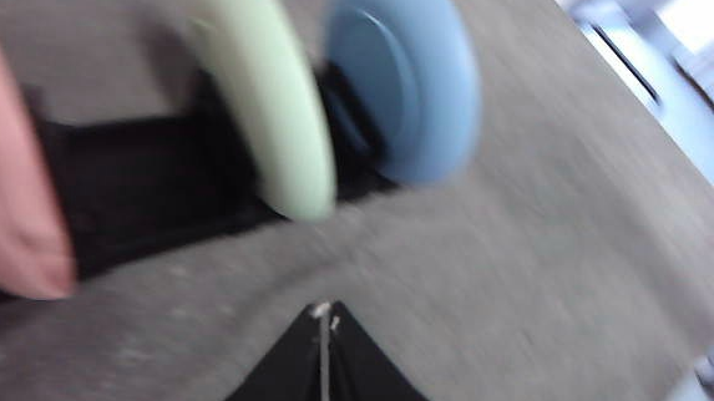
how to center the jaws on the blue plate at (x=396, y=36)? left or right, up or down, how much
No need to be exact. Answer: Right: 49 mm, up: 31 mm.
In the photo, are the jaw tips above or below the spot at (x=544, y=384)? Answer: Above.
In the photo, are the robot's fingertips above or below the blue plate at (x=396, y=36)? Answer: Below.
